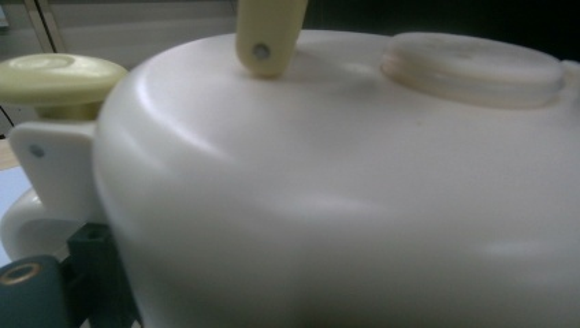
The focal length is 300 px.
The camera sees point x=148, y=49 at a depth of 122.4 centimeters.
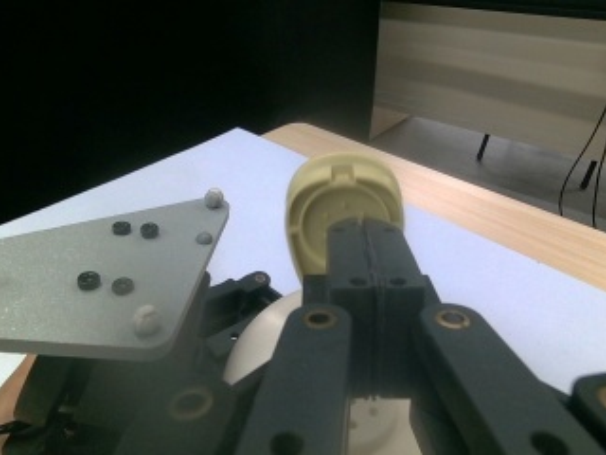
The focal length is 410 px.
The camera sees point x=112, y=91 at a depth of 73.3 centimeters.
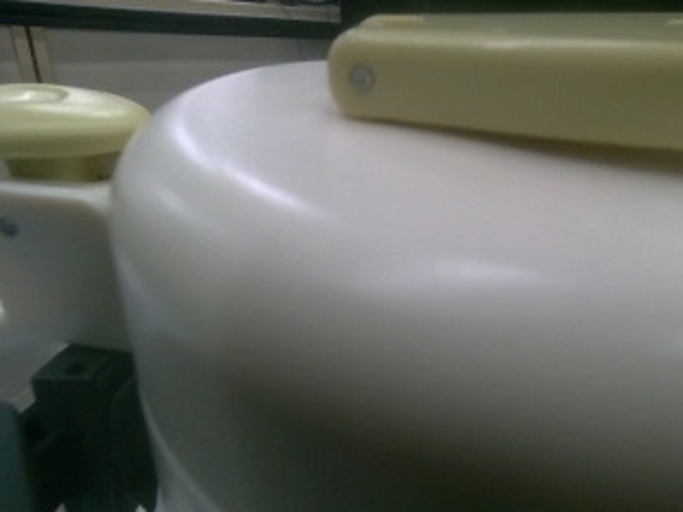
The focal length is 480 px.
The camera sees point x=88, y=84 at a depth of 128.8 centimeters.
